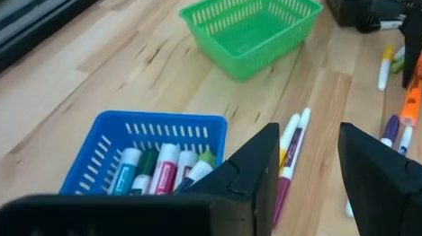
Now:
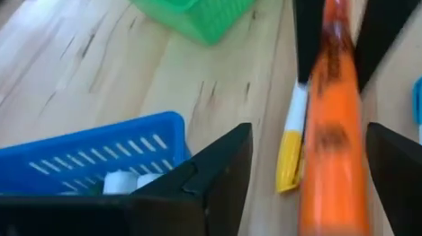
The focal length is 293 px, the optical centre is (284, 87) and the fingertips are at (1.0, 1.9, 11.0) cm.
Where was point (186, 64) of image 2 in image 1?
[220, 88]
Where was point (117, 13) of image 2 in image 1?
[178, 38]
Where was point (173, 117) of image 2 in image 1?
[221, 120]
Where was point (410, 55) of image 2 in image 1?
[364, 123]
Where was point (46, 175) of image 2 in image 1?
[130, 133]
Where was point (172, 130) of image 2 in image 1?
[219, 128]
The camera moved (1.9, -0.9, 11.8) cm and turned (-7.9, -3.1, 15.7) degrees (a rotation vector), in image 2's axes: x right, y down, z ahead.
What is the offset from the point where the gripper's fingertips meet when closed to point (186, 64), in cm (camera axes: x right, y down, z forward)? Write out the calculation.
Match in image 1: (220, 88)
Lens distortion: small
Corrected for the turn = (220, 88) rotated by (7.9, 3.1, -15.7) degrees = (233, 63)
Shift in x = 233 - 186 = 47 px
Pixels from centre = 233 - 284 = -51 px
Depth = (focal length * move right - pixels from centre * move ahead) / shift = (293 * 1.9 - (-51) * 11.8) / 47 = (556.7 - (-601.8)) / 47 = 1158.5 / 47 = 24.6 cm
Right of the camera = (x - centre x) * depth / focal length = (186 - 284) * 24.6 / 293 = -8.2 cm
Down from the camera = (y - centre y) * depth / focal length = (64 - 87) * 24.6 / 293 = -1.9 cm
From the fingertips = (right, down, depth) - fingertips = (-8.2, -1.9, 24.6) - (1.0, 1.9, 11.0) = (-9.2, -3.8, 13.6) cm
Between the fingers? no
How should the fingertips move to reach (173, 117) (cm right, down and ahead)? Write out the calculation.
Match in image 1: (221, 120)
Lens distortion: small
Corrected for the turn = (221, 120) rotated by (7.9, 3.1, -15.7) degrees = (243, 93)
Shift in x = 243 - 173 = 70 px
Pixels from centre = 243 - 284 = -41 px
Depth = (focal length * move right - pixels from centre * move ahead) / shift = (293 * 1.9 - (-41) * 11.8) / 70 = (556.7 - (-483.8)) / 70 = 1040.5 / 70 = 14.9 cm
Right of the camera = (x - centre x) * depth / focal length = (173 - 284) * 14.9 / 293 = -5.6 cm
Down from the camera = (y - centre y) * depth / focal length = (117 - 87) * 14.9 / 293 = 1.5 cm
From the fingertips = (right, down, depth) - fingertips = (-5.6, 1.5, 14.9) - (1.0, 1.9, 11.0) = (-6.6, -0.4, 3.9) cm
Between the fingers? no
